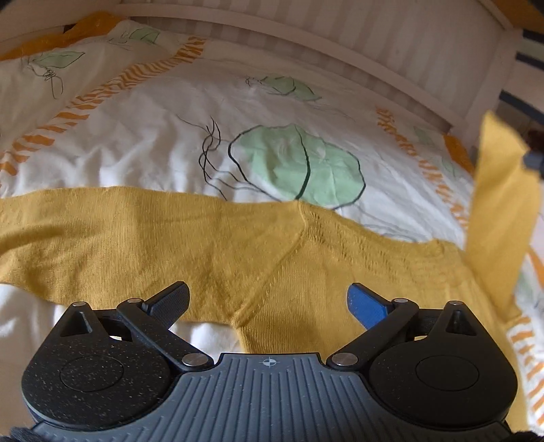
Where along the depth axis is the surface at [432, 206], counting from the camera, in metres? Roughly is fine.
0.43 m
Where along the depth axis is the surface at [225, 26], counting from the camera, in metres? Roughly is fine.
0.83 m
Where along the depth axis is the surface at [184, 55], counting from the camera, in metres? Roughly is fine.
0.78 m
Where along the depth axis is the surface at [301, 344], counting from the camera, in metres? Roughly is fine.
0.17 m
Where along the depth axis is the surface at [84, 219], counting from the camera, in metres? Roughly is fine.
0.18 m
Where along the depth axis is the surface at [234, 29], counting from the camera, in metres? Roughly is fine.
0.84 m
